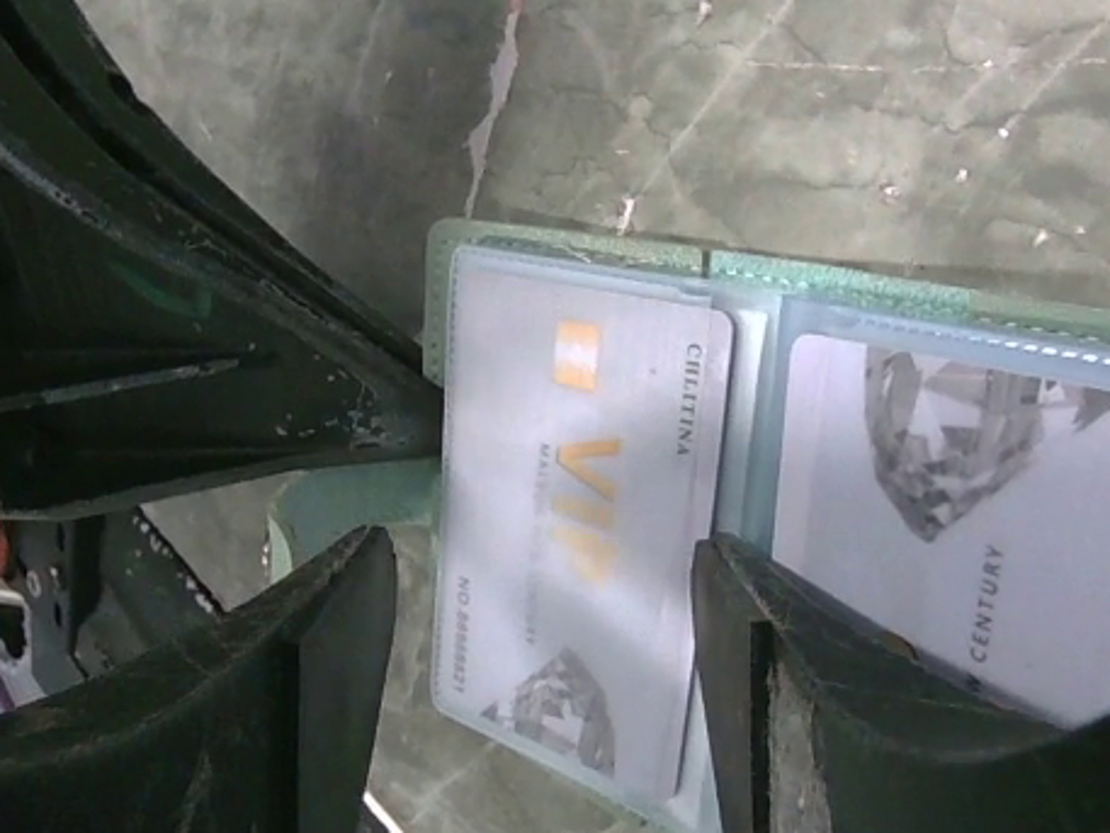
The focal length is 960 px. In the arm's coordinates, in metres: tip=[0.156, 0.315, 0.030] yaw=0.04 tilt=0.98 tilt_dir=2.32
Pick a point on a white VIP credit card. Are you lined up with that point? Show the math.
White VIP credit card: at (586, 392)
Where the gripper would land if it went straight down: (617, 525)
Gap right in the picture ≈ -0.006 m
Gap up in the picture ≈ 0.022 m
Picture right, in the arm's axes = (cos(yaw), sin(yaw)) = (cos(0.04), sin(0.04)) = (0.999, 0.040)
Picture up, in the arm's axes = (-sin(yaw), cos(yaw)) = (-0.040, 0.999)
Move = gap right × picture right + gap up × picture up = -0.006 × (0.999, 0.040) + 0.022 × (-0.040, 0.999) = (-0.007, 0.022) m
Goal = tip + move = (0.156, 0.315) + (-0.007, 0.022) = (0.149, 0.337) m
Length of the move = √((-0.007)² + 0.022²) = 0.023 m
Lined up (within 0.02 m)? 0.023 ≥ 0.02, so no
